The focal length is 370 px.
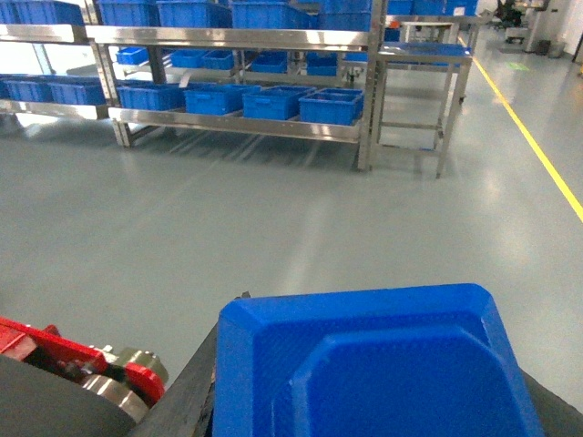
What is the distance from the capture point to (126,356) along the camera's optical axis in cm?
42.8

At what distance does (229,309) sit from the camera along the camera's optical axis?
6.8 cm

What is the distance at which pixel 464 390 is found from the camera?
2.32 inches

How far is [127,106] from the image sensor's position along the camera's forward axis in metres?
2.693

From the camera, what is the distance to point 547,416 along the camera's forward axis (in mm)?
64

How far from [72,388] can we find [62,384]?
0.036 feet

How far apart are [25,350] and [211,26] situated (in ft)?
7.699

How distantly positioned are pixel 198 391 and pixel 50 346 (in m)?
0.439

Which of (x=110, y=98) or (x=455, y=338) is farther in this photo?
(x=110, y=98)

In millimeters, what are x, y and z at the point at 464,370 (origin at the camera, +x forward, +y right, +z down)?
(59, 26, 23)

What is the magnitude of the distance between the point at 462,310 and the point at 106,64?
124.69 inches

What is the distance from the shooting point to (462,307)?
0.214 ft

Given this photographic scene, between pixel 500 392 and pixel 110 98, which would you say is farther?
pixel 110 98

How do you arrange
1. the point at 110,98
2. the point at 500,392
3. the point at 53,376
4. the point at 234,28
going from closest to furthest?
the point at 500,392
the point at 53,376
the point at 234,28
the point at 110,98

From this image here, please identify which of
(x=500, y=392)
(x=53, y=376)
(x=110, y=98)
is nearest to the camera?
(x=500, y=392)

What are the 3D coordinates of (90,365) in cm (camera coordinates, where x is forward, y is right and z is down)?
(39.5, -22.5, 14.9)

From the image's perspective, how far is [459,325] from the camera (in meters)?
0.063

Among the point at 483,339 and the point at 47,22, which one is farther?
the point at 47,22

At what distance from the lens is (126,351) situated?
18.26 inches

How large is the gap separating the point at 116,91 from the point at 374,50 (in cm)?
190.1

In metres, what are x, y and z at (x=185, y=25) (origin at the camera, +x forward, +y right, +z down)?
(2.276, -0.712, -1.264)

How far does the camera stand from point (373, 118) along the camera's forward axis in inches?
96.76

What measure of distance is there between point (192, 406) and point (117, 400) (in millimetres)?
376
